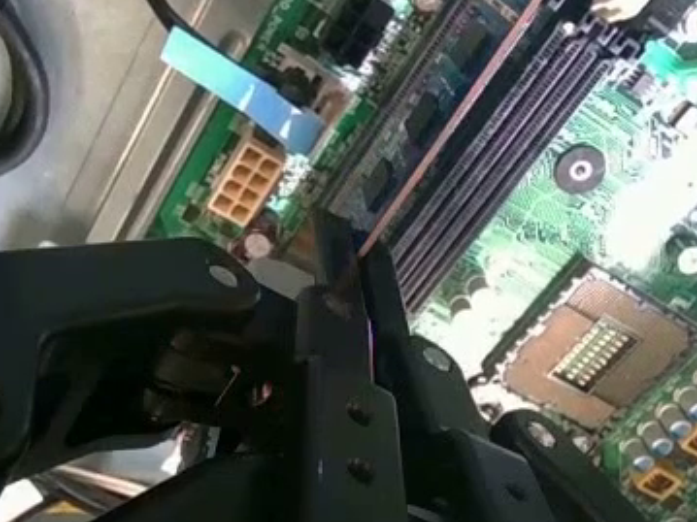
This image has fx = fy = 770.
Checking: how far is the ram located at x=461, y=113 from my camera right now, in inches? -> 6.7 in
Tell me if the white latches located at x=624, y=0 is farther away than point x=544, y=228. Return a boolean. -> false
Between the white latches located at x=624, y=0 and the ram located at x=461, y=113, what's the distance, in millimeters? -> 39 mm
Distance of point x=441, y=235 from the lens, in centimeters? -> 18.5 cm
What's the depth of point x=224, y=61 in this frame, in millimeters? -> 152 mm
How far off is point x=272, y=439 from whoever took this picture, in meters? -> 0.102 m
